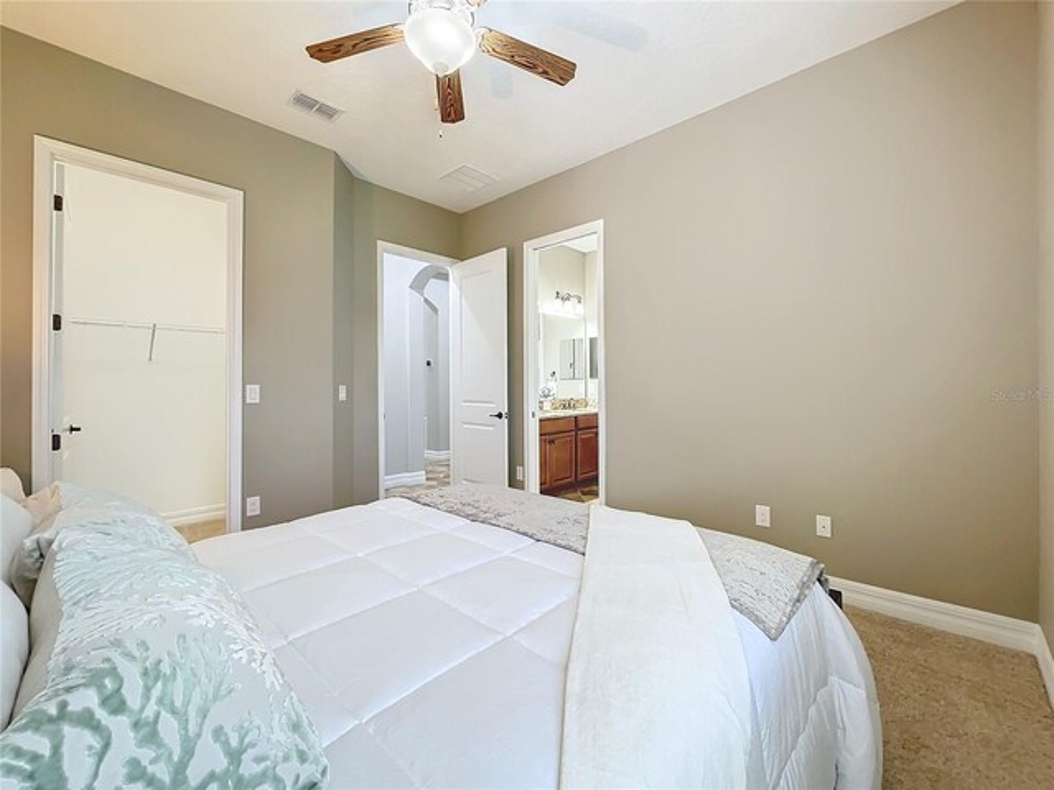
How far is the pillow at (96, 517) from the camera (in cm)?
101.1
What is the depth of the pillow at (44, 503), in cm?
129.3
